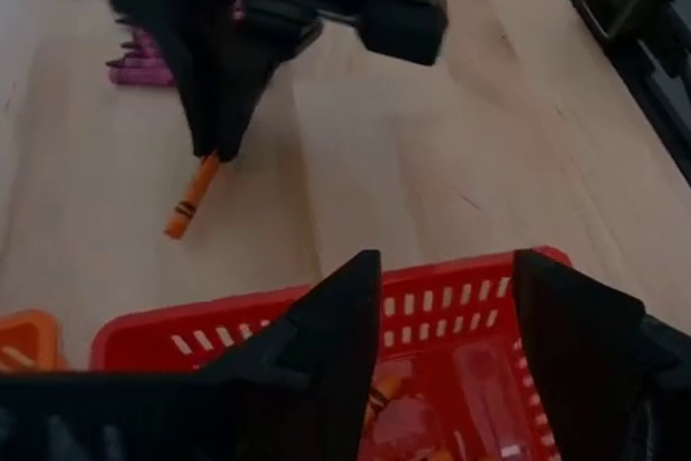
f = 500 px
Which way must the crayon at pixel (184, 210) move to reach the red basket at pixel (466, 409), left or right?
right
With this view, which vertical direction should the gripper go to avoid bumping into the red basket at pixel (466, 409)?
up
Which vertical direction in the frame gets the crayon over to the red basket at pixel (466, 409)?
down
